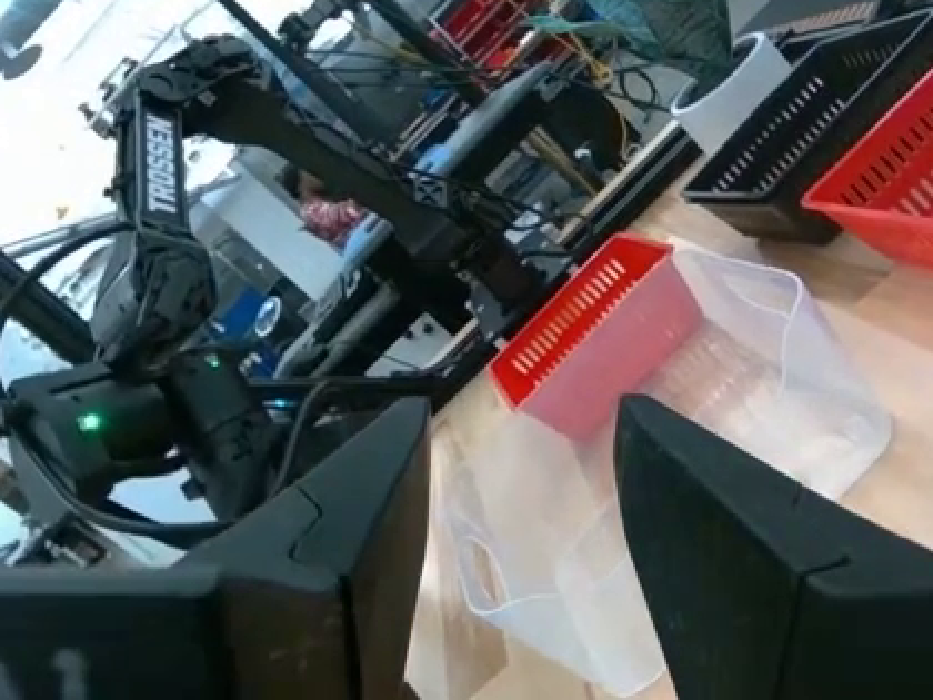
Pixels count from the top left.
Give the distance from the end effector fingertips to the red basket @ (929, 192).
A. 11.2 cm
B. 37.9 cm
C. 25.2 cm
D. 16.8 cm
B.
